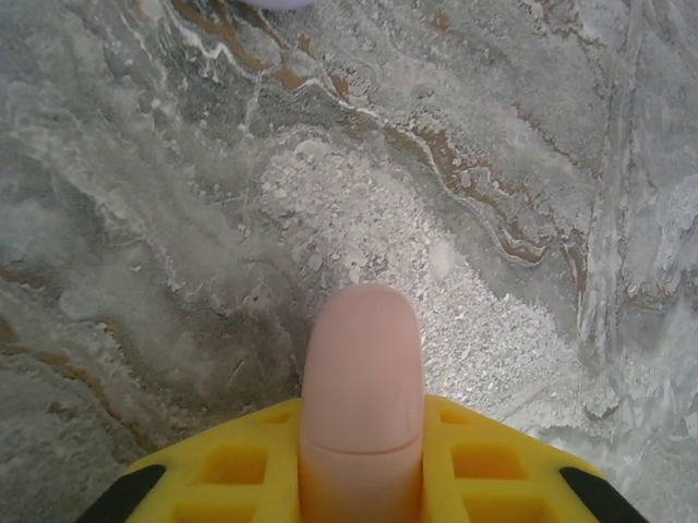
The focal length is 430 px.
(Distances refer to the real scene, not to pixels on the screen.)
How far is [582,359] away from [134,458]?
7.53 inches

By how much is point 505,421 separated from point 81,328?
0.476 feet

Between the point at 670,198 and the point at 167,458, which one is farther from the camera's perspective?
the point at 670,198

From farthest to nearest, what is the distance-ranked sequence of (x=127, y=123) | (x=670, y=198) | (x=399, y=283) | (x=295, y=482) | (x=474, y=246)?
(x=670, y=198), (x=474, y=246), (x=399, y=283), (x=127, y=123), (x=295, y=482)

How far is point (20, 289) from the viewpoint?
0.072 metres

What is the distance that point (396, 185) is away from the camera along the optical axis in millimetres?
124

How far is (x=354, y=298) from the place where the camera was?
0.077 meters

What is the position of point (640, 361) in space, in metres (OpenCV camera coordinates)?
(0.166, 0.057, 0.246)

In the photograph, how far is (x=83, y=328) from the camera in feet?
0.254

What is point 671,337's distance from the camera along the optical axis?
0.909 feet

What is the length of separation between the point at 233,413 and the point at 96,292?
39 mm

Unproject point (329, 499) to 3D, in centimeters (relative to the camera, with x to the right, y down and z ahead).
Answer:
(-0.4, 3.5, 6.3)

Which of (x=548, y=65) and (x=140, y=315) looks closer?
(x=140, y=315)

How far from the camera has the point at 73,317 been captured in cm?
7.7

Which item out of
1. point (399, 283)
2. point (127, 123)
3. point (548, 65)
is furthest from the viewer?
point (548, 65)

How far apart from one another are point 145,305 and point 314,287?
0.039m

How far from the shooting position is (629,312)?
0.233 meters

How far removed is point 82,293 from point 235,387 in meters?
0.037

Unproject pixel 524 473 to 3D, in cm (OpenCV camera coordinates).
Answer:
(2.4, 3.0, 6.1)

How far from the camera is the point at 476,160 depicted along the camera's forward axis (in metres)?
0.146

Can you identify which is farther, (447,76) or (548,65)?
(548,65)

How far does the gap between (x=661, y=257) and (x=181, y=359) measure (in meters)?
0.285

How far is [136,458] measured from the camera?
3.29 inches
